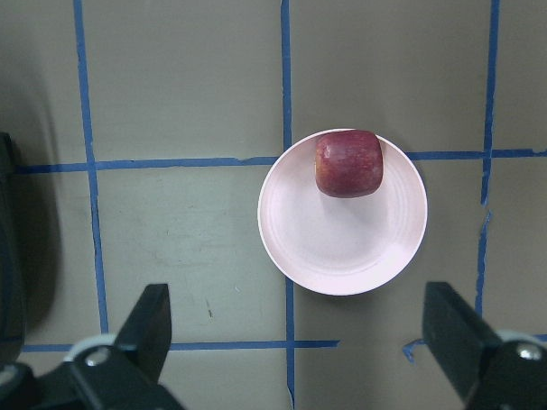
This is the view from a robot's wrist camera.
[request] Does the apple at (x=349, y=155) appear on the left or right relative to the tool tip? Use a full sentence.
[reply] Measured against the claw, the apple at (x=349, y=155) lies right.
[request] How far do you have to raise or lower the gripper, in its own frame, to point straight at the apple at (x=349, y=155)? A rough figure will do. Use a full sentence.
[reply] According to the wrist camera, the apple at (x=349, y=155) sits relative to the claw's center line at 2 centimeters up.
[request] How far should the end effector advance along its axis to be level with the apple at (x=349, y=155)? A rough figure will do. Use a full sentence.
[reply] The forward offset of the apple at (x=349, y=155) from the gripper's fingertips along the tool axis is 29 centimeters.
